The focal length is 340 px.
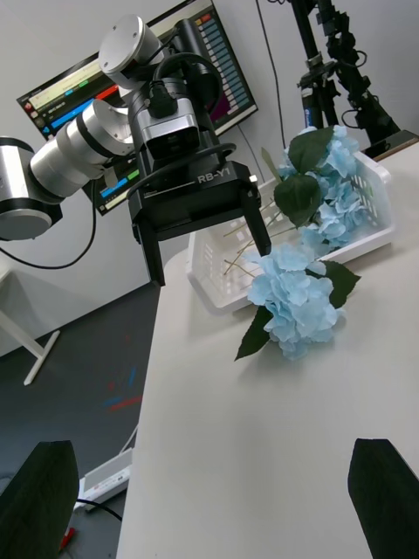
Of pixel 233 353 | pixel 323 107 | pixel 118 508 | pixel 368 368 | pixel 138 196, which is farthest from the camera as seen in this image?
pixel 118 508

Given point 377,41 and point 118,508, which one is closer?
point 118,508

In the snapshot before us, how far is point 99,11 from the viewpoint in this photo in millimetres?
1847

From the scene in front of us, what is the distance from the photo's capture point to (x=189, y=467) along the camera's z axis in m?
0.451

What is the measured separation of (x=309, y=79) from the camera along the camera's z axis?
96.2 cm

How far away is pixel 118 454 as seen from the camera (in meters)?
1.614

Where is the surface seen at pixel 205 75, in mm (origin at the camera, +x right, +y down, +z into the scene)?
(1, -204, 339)

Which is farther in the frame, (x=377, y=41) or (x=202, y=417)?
(x=377, y=41)

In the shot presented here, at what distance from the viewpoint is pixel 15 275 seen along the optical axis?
2.809 metres

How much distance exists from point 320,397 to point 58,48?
2.292 meters

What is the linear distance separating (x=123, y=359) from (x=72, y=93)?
156.0 cm

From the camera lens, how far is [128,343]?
233.3cm

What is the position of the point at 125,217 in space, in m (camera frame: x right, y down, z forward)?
(-0.594, -0.468, 2.558)

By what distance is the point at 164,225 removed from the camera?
0.338 meters

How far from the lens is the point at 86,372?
7.656 ft

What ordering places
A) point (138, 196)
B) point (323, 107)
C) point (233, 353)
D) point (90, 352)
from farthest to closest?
point (90, 352) → point (323, 107) → point (233, 353) → point (138, 196)

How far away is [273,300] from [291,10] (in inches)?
84.84

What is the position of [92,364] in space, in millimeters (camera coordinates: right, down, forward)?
(-782, 581, 2371)

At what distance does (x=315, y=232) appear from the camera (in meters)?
0.598

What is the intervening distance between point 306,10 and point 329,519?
1074 millimetres

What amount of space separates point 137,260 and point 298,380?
2.424m

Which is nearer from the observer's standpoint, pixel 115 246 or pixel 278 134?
pixel 278 134

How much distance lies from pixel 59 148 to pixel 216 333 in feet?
1.307
